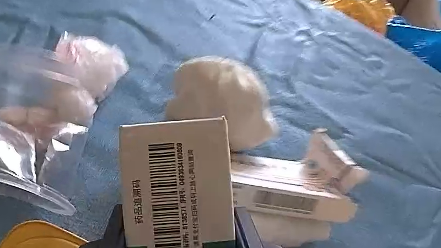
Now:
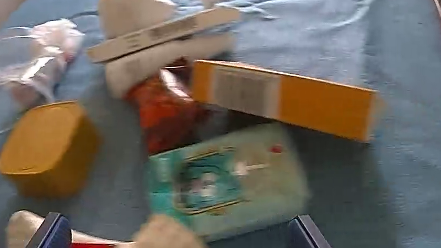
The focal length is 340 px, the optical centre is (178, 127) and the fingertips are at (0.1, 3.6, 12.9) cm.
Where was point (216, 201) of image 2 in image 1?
out of view
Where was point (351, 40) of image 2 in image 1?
out of view
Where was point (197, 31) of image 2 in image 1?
[313, 219]
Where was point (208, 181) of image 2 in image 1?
out of view
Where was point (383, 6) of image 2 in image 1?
out of view
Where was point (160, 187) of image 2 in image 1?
out of view
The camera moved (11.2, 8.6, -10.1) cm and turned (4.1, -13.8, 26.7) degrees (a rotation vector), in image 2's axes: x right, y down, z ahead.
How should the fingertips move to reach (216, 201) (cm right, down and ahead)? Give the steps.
Same point in image 1: out of view, so can't triangulate
Estimated depth ≈ 16.4 cm
Right of the camera = (x - centre x) * depth / focal length = (216 - 178) * 16.4 / 340 = 1.8 cm
Down from the camera = (y - centre y) * depth / focal length = (201 - 127) * 16.4 / 340 = 3.6 cm
From the fingertips = (right, down, depth) - fingertips = (1.8, 3.6, 16.4) - (0.1, 3.6, 12.9) = (1.7, 0.0, 3.5) cm
Between the fingers? no
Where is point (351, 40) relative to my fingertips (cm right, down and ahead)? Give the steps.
Same point in image 1: out of view, so can't triangulate
Estimated depth ≈ 23.4 cm
Right of the camera ≈ 13.6 cm
Down from the camera ≈ -6.8 cm
From the fingertips = (right, down, depth) - fingertips = (13.6, -6.8, 23.4) - (0.1, 3.6, 12.9) = (13.5, -10.4, 10.5) cm
Between the fingers? no
